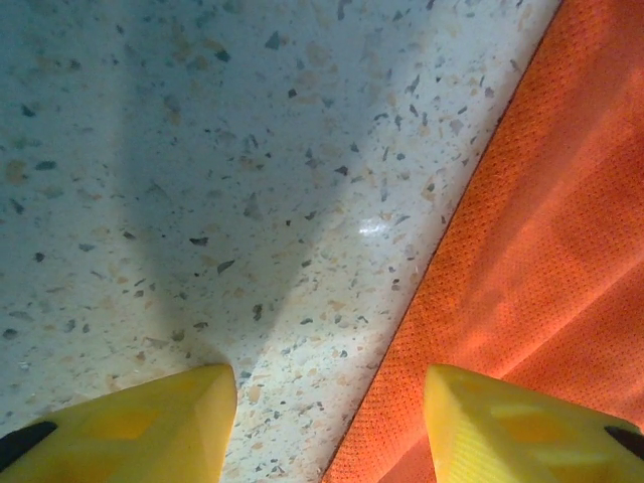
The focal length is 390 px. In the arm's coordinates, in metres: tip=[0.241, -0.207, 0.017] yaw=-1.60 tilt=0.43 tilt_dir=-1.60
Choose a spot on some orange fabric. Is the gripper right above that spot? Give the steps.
Orange fabric: pixel (528, 299)
Where the gripper would land: (314, 362)
Error right in the picture ≈ 0.061 m
Error up in the picture ≈ 0.008 m
Picture right, in the arm's axes = (cos(yaw), sin(yaw)) = (cos(-1.60), sin(-1.60)) = (-0.029, -1.000)
Picture up, in the arm's axes = (-sin(yaw), cos(yaw)) = (1.000, -0.029)
Move = error right · picture right + error up · picture up = 0.061 · (-0.029, -1.000) + 0.008 · (1.000, -0.029) = (0.006, -0.061) m
Target = tip + move = (0.241, -0.207) + (0.006, -0.061) = (0.247, -0.268) m
Distance to move = √(0.006² + (-0.061)²) = 0.061 m
Lined up (within 0.02 m)? 0.061 ≥ 0.02, so no
